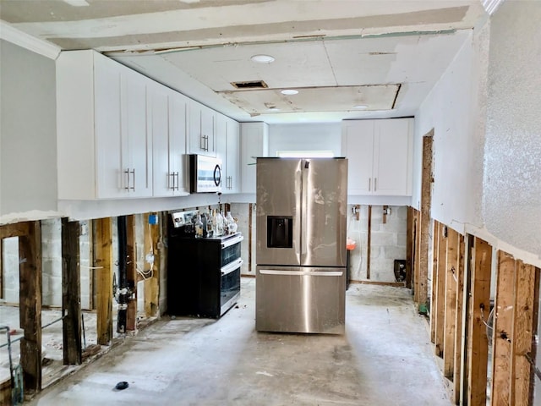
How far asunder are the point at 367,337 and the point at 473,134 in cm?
244

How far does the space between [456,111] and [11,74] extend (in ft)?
9.17

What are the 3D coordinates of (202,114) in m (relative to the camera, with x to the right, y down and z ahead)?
(-0.76, -0.99, 4.17)

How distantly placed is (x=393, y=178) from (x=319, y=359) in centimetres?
269

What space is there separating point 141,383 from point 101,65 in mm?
2354

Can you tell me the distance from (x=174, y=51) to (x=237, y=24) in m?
0.66

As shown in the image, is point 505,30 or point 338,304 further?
point 338,304

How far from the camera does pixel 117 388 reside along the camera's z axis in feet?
9.10

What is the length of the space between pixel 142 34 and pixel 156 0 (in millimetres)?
474

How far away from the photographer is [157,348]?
137 inches

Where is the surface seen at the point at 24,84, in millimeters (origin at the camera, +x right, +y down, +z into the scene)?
(-1528, -739, 2322)

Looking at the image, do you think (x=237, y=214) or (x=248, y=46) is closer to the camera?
(x=248, y=46)

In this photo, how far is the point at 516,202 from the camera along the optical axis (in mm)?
1412

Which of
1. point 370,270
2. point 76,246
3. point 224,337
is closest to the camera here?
point 76,246

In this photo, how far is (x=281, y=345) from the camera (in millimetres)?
3604

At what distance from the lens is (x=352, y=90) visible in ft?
11.3

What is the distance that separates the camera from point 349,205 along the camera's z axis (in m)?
5.62

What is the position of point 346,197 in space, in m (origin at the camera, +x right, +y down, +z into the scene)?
(0.77, -0.06, 3.79)

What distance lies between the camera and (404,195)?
508 centimetres

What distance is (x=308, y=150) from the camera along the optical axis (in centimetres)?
571

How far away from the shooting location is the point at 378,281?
5.58 metres

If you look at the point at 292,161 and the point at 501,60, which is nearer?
the point at 501,60

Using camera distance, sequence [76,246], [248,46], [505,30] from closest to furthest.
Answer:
[505,30] → [248,46] → [76,246]
